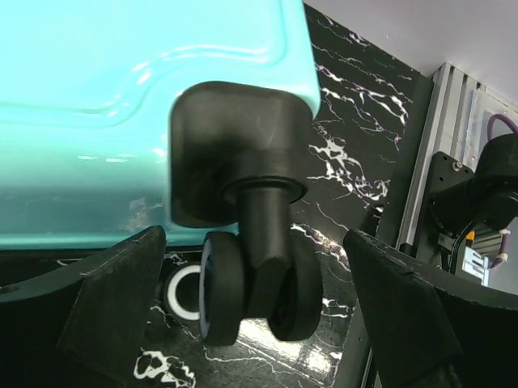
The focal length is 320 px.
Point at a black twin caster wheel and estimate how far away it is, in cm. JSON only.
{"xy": [238, 145], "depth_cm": 13.6}
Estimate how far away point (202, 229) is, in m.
0.183
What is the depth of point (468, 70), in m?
0.574
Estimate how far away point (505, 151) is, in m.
0.330
